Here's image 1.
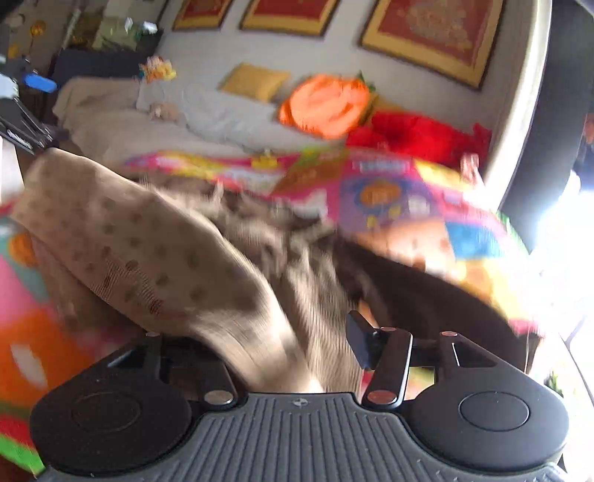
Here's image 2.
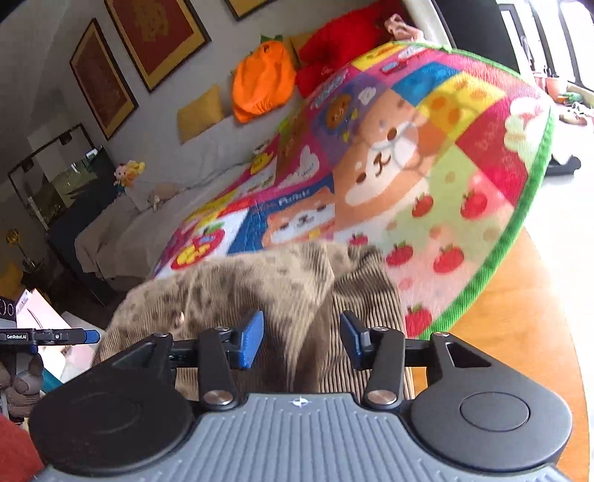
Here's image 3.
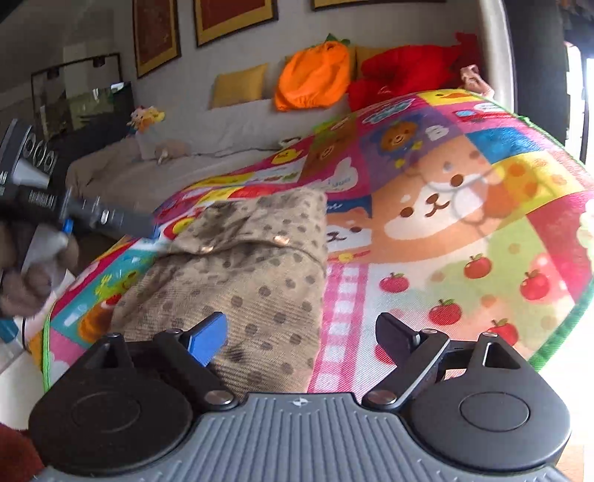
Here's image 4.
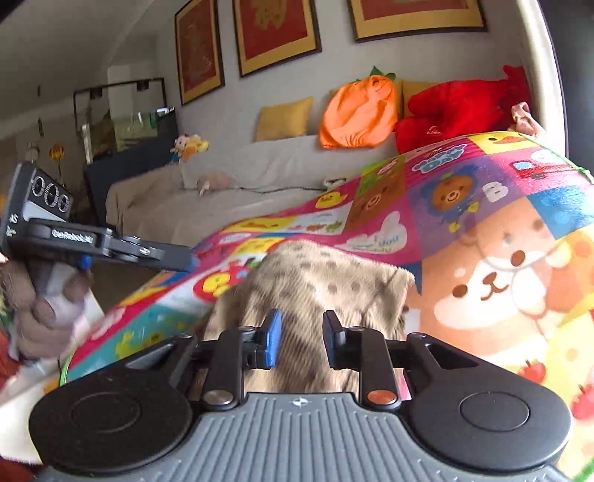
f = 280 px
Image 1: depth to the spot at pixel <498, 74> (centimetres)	87
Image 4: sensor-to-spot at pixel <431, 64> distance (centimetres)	93
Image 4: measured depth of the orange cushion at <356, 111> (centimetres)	109
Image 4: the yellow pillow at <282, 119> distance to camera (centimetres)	147
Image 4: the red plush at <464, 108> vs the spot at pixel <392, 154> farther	spot at pixel <392, 154>
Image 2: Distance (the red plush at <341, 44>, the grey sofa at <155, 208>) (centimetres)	133
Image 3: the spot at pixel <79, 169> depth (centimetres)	153
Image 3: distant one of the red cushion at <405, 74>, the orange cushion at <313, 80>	orange cushion
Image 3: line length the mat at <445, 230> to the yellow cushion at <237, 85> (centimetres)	153
